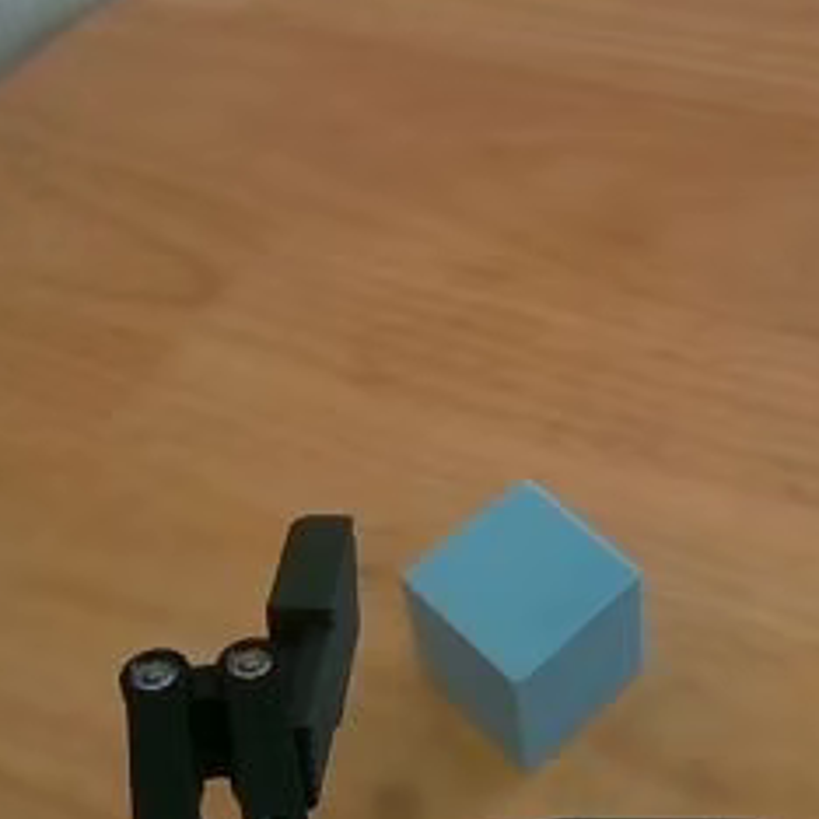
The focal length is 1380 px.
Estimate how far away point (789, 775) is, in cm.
23.5
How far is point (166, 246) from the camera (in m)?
0.346
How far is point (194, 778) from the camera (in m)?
0.131
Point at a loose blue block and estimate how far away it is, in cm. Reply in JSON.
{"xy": [519, 621], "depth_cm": 22.6}
